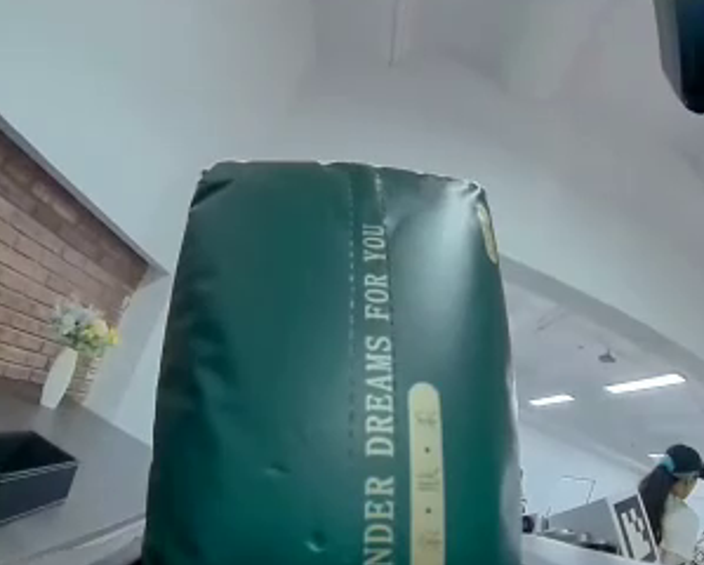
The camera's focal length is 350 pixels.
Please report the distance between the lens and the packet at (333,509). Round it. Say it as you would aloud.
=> Seven centimetres.
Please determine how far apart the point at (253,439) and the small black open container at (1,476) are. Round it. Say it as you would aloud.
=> Fifty-three centimetres.
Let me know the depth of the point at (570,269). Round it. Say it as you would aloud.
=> One hundred sixty-six centimetres.
